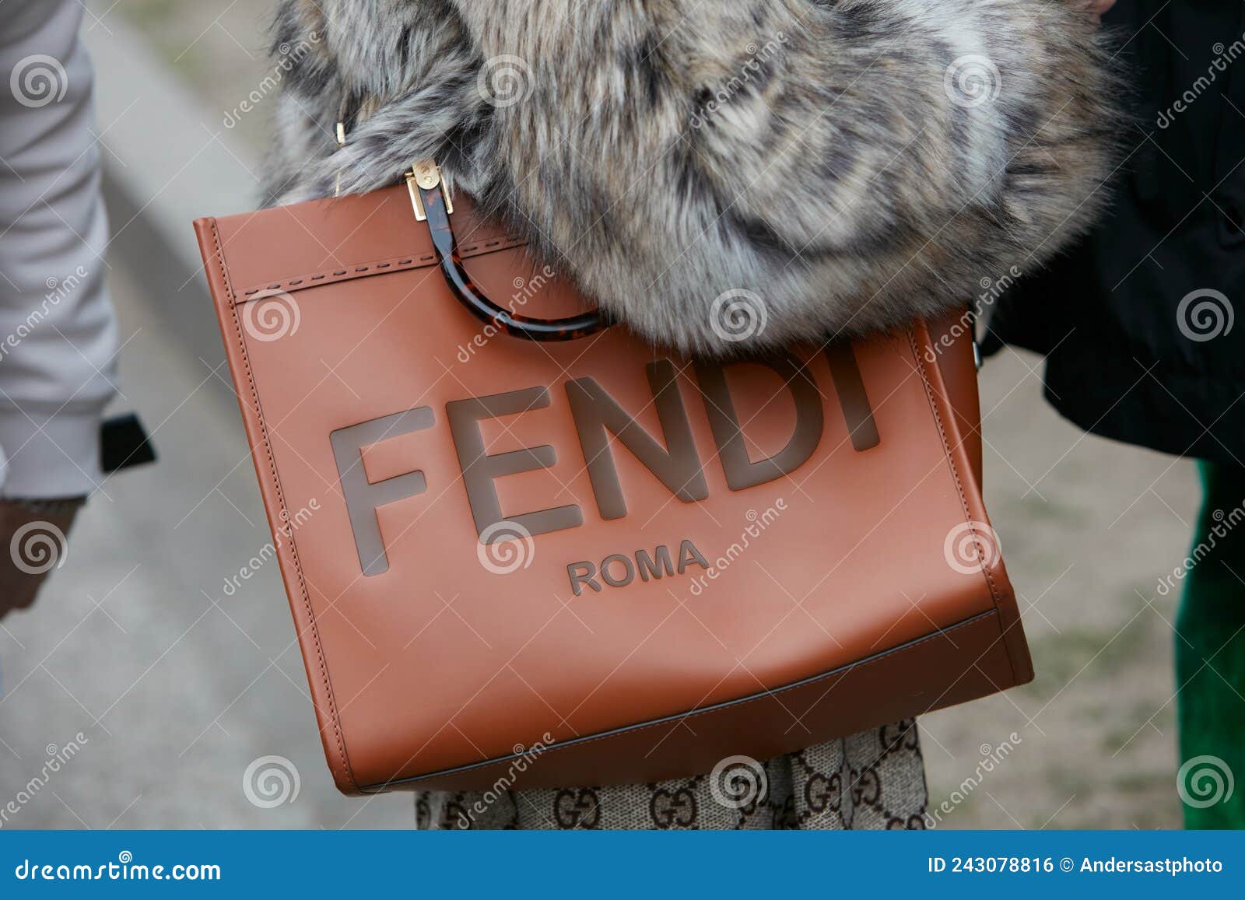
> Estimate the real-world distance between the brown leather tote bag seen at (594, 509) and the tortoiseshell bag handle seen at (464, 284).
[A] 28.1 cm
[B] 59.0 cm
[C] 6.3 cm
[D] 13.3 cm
[D] 13.3 cm
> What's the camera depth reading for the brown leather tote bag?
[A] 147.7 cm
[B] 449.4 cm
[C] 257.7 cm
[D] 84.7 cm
[D] 84.7 cm
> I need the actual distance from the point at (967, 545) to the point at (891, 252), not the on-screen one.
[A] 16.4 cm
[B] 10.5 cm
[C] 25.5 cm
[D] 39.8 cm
[A] 16.4 cm
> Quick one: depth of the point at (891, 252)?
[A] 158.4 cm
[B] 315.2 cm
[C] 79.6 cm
[C] 79.6 cm
